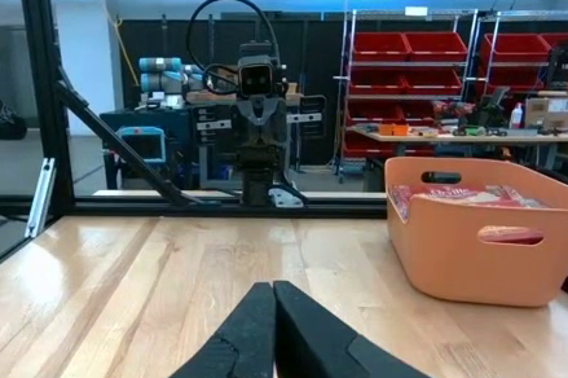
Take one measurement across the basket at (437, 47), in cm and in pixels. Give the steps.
Physical size: about 49.3 cm
Edges: (409, 47), (465, 47)
Apparent size = 465 - 409 = 56 px
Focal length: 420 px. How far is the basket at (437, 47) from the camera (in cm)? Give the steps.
Distance = focal length * physical size / apparent size = 420 * 49.3 / 56 = 369.8 cm
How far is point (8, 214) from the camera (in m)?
0.776
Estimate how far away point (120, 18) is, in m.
4.695
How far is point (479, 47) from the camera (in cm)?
383.0
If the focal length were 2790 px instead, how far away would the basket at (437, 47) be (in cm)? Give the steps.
Distance = focal length * physical size / apparent size = 2790 * 49.3 / 56 = 2456.2 cm
